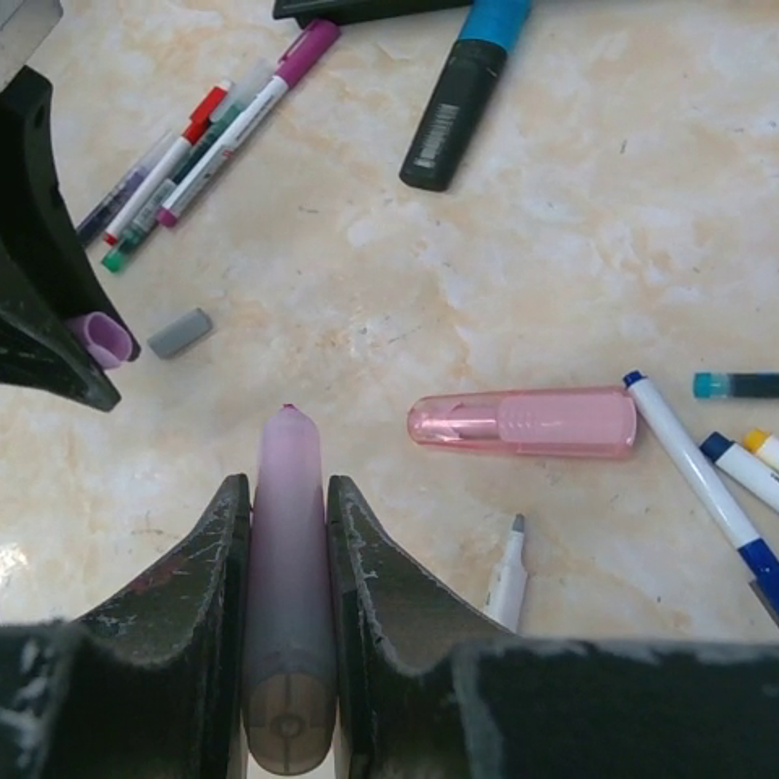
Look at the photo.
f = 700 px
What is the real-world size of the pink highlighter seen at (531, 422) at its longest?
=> around 8.5 cm
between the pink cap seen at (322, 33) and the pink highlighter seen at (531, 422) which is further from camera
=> the pink cap
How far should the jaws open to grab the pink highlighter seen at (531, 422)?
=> around 2.5 cm
